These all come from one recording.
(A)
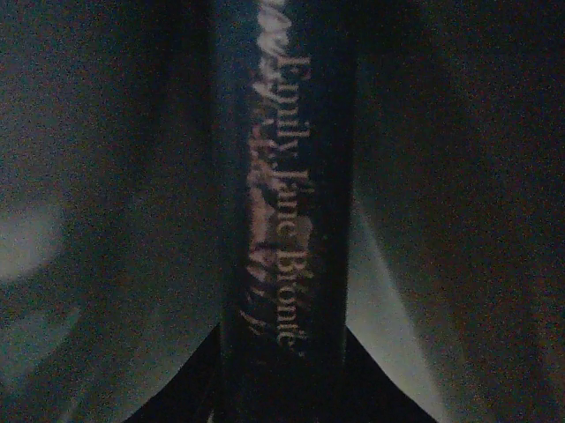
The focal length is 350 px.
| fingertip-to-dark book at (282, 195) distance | 5.7 cm |
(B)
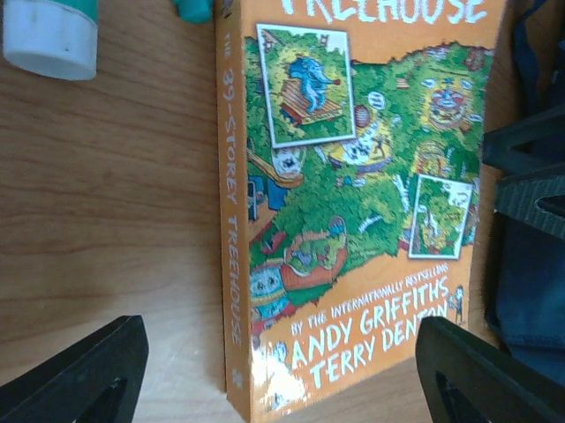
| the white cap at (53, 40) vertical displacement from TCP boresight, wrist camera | 7.4 cm up |
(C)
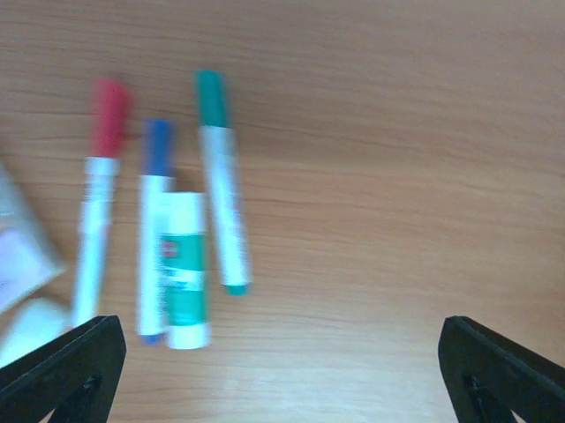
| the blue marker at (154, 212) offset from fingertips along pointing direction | 9.8 cm |
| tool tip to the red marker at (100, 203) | 14.1 cm |
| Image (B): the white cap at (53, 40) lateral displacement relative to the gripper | 5.3 cm left |
